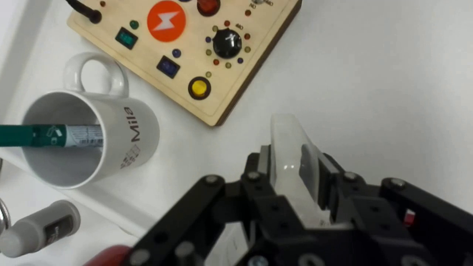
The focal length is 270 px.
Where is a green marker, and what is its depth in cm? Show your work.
Location: (52, 135)
Edge pixels: (51, 124), (51, 146)
Apparent size = 146 − 124 = 22 px
Real size ≈ 2.0 cm
Depth = focal length × real size ÷ apparent size = 270 × 2.0 ÷ 22 = 24.5 cm
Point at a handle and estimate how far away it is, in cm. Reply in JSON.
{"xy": [286, 147], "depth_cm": 17.3}
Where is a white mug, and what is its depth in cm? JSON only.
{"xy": [118, 122], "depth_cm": 24.8}
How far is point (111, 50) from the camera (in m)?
0.293
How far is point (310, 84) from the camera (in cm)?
28.9
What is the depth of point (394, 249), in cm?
7.8
